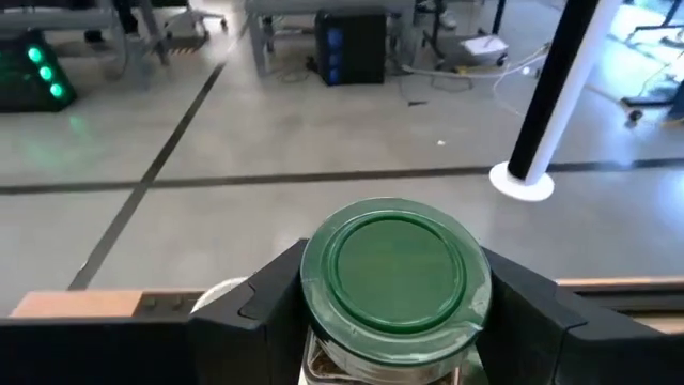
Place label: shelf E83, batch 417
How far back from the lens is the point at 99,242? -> Approximately 1.46 m
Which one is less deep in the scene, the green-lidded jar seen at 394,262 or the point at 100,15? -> The green-lidded jar seen at 394,262
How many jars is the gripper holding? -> Just one
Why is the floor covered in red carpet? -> The floor isn't carpeted in red; it's a smooth grey floor with dark lines across it.
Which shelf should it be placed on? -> Shelf E83
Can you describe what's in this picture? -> A black gripper holds a jar with a green lid, with a grey floor, desks, computer cases and a slanted black and white pole in the background.
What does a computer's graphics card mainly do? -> It renders images for the display
